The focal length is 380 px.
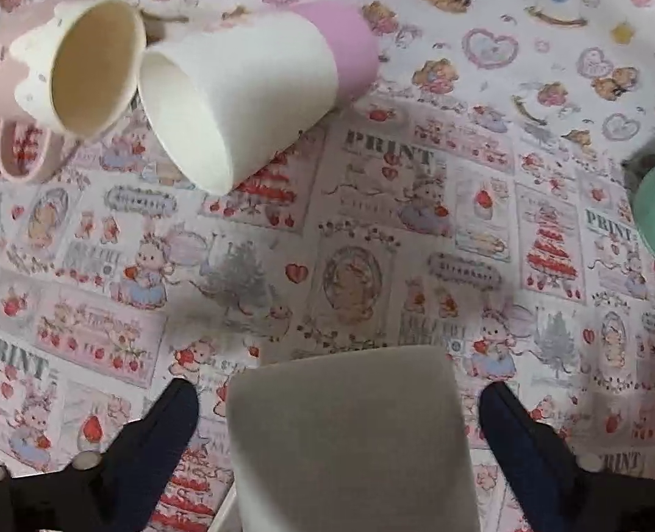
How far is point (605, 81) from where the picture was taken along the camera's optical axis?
0.589ft

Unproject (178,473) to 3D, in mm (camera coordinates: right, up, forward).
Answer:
(-65, -89, 135)

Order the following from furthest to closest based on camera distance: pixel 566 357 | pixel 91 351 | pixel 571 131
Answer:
pixel 571 131, pixel 566 357, pixel 91 351

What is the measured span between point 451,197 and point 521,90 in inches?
4.12

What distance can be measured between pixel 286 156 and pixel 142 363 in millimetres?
129

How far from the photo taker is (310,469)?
8.2 cm

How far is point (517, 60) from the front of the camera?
19.1cm

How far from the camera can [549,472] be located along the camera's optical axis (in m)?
0.064

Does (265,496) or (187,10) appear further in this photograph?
(187,10)

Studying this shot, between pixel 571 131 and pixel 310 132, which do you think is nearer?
pixel 310 132

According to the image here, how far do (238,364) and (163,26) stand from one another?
0.215 meters

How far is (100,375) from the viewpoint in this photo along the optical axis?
145mm

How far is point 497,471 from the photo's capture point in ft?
0.494

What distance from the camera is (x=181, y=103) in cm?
17.1

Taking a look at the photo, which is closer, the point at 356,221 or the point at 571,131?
the point at 356,221

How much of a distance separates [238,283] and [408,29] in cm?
17.5

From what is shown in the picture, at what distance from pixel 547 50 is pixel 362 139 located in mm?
135

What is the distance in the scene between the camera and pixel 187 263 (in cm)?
17.0

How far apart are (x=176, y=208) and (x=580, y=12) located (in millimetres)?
252

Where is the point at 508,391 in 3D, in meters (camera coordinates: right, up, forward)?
(0.053, -0.037, 0.097)

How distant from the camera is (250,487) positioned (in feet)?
0.275

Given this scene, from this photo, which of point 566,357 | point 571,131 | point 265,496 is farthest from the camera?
point 571,131

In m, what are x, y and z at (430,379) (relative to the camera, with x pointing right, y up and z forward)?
(0.027, -0.030, 0.094)
